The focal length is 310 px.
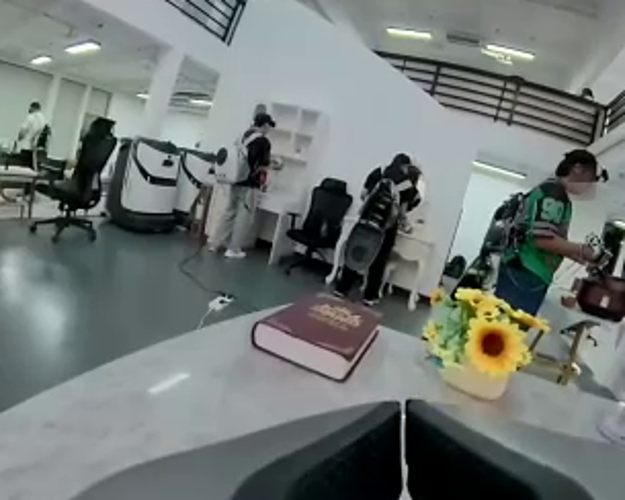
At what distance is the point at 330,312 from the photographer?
0.56 metres

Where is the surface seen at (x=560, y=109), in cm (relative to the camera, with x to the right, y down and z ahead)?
(378.3, -232.3, 364.0)

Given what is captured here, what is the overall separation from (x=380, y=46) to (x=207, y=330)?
22.115 ft

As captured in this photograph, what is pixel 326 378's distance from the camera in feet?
1.42

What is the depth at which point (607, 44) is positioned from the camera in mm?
2964

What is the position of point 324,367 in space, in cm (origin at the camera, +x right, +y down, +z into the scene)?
(1.3, 16.8, 43.2)

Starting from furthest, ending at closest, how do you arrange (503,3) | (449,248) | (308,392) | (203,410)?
(503,3) → (449,248) → (308,392) → (203,410)

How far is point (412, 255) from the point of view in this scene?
10.255ft

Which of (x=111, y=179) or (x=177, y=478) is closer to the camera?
(x=177, y=478)

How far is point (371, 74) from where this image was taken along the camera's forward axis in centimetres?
344.6

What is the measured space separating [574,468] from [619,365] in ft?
9.07

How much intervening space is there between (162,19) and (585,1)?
20.333 ft

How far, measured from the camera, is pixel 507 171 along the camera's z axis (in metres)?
4.13

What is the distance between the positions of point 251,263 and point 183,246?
80.2 cm

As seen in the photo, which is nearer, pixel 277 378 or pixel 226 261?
pixel 277 378

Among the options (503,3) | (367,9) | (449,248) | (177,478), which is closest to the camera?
(177,478)

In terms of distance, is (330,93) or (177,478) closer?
(177,478)

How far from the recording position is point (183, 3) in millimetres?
3565

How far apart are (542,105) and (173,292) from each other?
5.47 meters

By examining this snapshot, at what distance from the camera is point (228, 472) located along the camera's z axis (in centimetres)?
24.9

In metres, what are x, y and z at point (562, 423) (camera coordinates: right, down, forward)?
(0.389, 0.292, 0.357)

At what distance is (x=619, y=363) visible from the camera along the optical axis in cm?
171.7

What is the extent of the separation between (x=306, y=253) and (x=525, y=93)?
4202 mm
